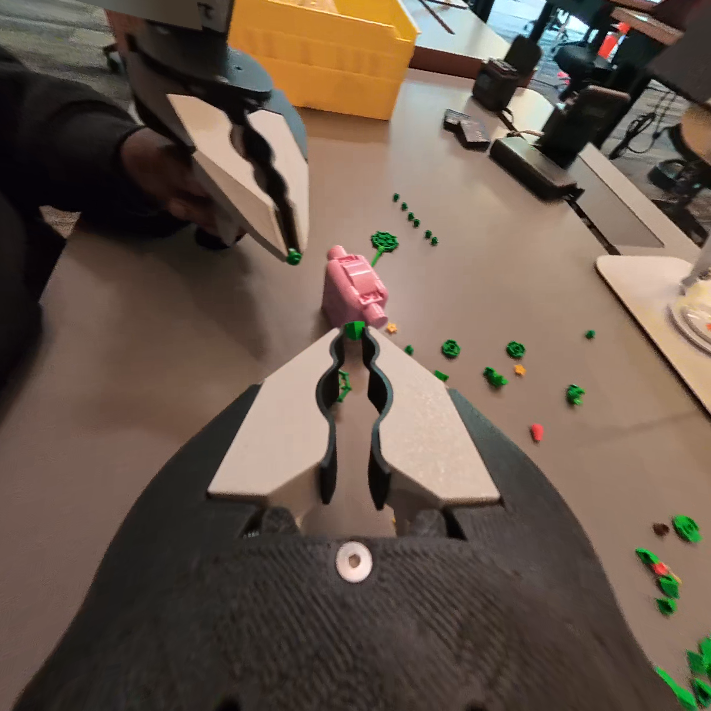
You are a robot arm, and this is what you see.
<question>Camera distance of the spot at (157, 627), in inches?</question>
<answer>1.7 inches</answer>
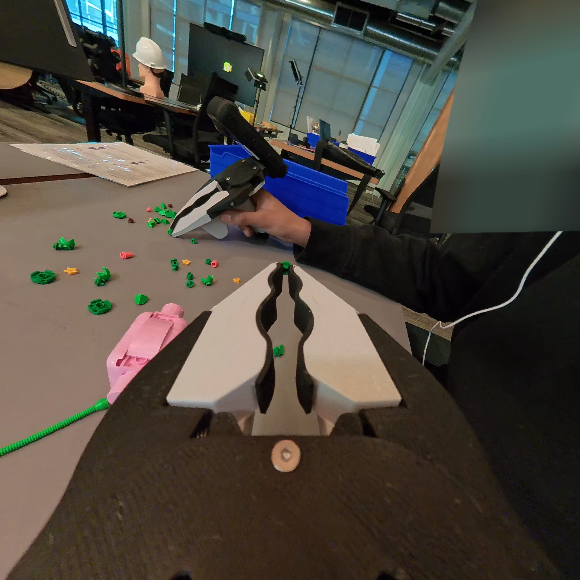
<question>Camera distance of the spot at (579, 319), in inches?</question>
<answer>7.0 inches</answer>
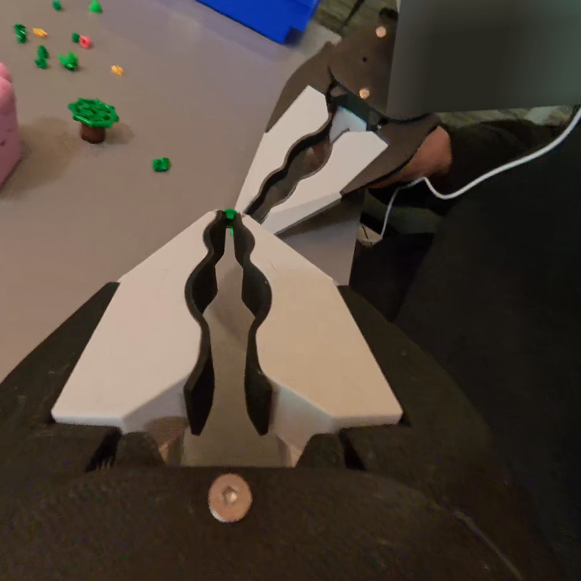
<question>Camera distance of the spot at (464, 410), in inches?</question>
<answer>2.9 inches</answer>
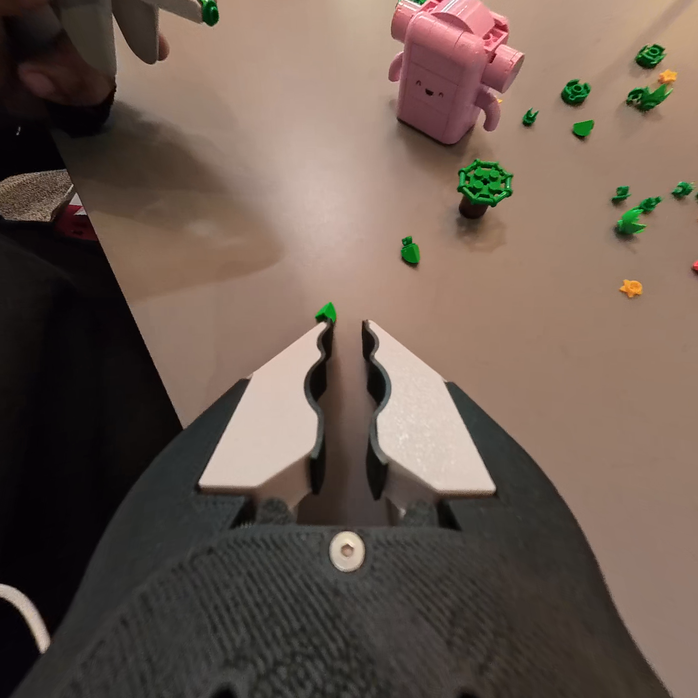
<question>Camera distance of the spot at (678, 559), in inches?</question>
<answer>4.9 inches</answer>
